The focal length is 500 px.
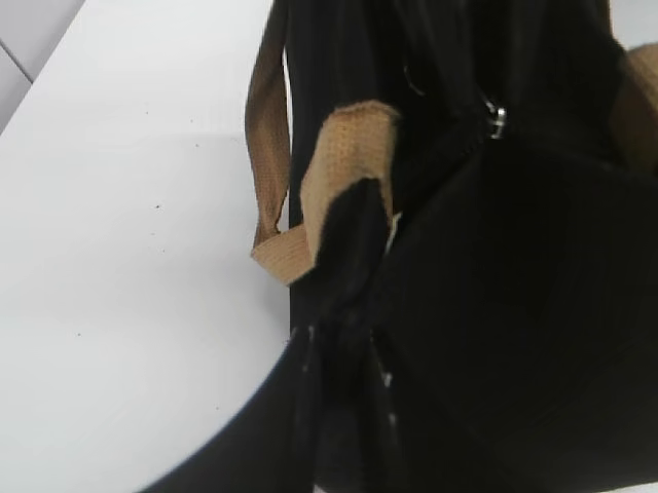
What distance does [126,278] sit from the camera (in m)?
0.343

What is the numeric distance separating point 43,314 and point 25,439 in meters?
0.080

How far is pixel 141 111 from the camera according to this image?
0.431 meters

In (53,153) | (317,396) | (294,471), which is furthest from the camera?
(53,153)

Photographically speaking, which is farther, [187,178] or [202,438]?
[187,178]

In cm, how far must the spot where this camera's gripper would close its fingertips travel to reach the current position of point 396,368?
2.8

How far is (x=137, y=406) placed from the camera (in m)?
0.295

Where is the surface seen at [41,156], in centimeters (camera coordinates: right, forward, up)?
(-23.8, 42.3, 6.1)

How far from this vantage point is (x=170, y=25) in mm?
489

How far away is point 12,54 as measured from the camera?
0.468m

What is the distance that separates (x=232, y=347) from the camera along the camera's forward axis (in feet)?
0.998

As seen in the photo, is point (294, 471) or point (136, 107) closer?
point (294, 471)

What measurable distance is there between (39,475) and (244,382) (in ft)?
0.404

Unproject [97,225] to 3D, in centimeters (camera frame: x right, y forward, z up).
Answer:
(-17.0, 37.3, 0.3)

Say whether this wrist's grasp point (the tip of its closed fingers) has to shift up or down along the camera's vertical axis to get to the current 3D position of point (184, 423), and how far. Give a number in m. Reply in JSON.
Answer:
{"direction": "down", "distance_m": 0.073}

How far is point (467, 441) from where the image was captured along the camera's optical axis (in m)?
0.074

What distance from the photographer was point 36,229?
38.1 cm

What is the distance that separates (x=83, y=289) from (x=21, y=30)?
28.7cm

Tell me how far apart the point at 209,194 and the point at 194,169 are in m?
0.029

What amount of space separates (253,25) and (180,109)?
0.368ft

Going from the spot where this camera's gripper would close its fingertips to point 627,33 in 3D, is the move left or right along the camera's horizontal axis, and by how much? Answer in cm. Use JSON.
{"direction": "right", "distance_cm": 22.3}

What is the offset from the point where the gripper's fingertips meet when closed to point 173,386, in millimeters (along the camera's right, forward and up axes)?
(-94, 178, -57)

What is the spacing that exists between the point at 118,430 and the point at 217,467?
0.261 m

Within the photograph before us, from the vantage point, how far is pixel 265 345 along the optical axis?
30.1cm

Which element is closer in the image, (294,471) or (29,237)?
(294,471)

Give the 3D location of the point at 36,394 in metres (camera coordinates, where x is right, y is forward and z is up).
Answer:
(-0.178, 0.310, -0.100)

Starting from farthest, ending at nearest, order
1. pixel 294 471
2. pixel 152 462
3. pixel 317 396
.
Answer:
pixel 152 462, pixel 317 396, pixel 294 471
